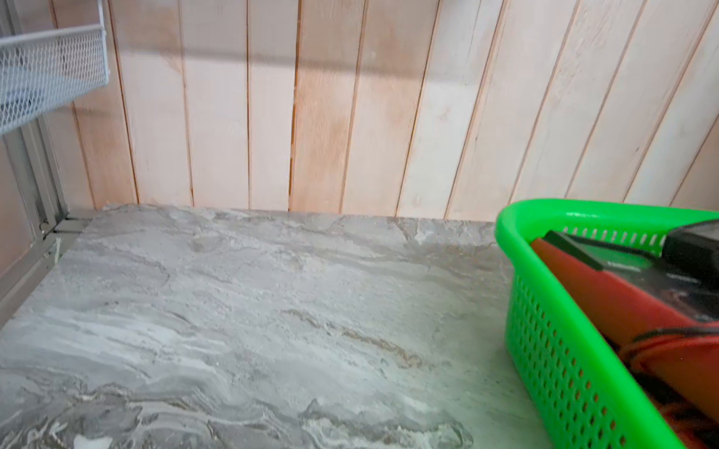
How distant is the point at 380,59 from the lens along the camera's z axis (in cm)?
44.0

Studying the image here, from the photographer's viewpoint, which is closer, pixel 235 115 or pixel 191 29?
pixel 191 29

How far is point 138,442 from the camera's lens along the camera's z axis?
0.642 feet

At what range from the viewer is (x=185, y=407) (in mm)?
221

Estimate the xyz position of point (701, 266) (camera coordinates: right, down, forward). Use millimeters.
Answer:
(201, 26, 269)

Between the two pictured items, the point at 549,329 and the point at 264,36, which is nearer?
the point at 549,329

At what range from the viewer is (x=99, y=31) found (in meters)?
0.33

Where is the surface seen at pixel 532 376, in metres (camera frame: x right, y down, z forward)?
(0.110, 0.094, 0.269)

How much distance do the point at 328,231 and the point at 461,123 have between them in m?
0.19

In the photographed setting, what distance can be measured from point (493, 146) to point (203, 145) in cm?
33.5

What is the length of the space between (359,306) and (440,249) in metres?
0.14

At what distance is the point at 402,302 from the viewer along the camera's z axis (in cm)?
35.2

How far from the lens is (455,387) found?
27.8 cm

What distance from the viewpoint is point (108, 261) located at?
330mm

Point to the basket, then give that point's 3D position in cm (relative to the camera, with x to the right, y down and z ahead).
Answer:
(567,385), at (10.9, 8.2, 22.2)

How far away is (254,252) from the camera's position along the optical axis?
0.38 meters

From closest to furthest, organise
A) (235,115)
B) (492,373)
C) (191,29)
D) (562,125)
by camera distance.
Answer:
(492,373), (191,29), (235,115), (562,125)

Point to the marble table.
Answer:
[233,326]

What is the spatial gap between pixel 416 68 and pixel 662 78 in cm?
27.3
